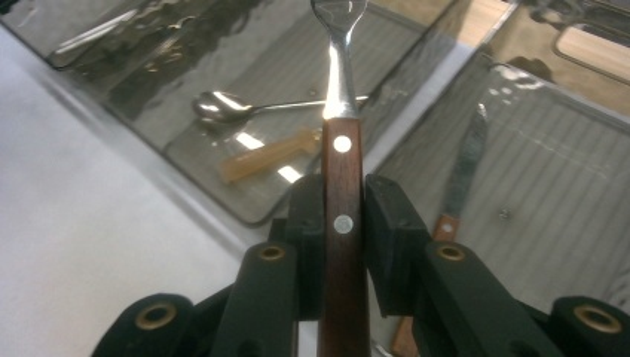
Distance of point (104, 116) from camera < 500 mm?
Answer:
Yes.
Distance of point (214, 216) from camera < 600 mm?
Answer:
Yes.
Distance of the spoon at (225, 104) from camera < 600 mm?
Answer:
Yes.
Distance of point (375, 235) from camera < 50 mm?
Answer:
No.
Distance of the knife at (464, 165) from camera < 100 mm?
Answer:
No.
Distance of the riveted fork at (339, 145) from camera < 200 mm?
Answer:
Yes.
